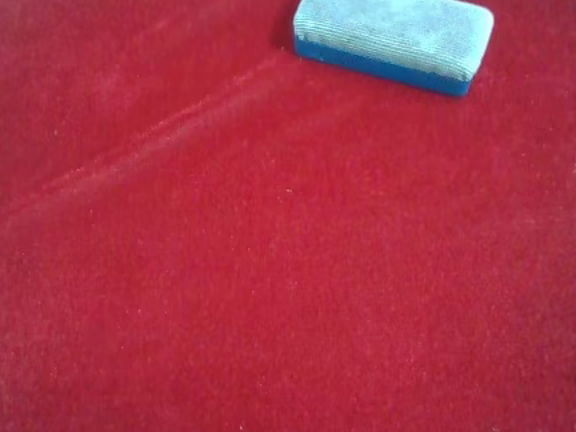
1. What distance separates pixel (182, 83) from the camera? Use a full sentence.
The camera is separated from pixel (182, 83) by 48.7cm.
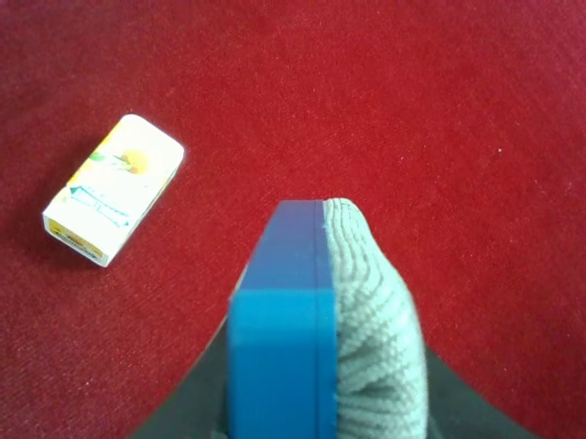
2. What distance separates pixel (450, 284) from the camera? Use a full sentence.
The camera is separated from pixel (450, 284) by 43.2cm.
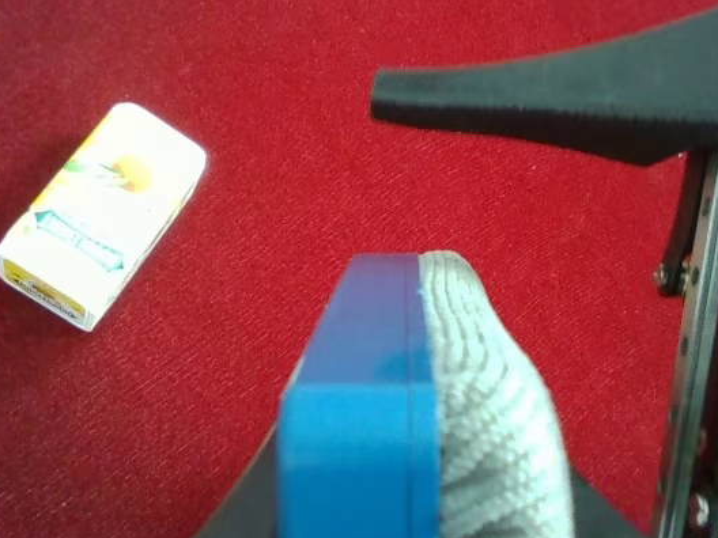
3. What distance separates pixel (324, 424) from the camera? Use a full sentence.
The camera is separated from pixel (324, 424) by 7.2cm.
